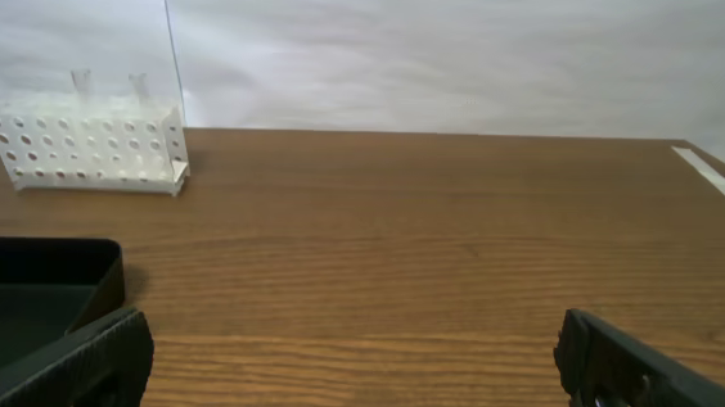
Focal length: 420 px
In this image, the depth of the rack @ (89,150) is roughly 42.9 centimetres.
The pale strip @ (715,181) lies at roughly 56.1 centimetres from the camera.
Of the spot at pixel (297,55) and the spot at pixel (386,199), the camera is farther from the spot at pixel (297,55).
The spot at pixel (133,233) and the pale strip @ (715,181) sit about 71.0 centimetres from each other.
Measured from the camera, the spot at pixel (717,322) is 34.4 centimetres away.
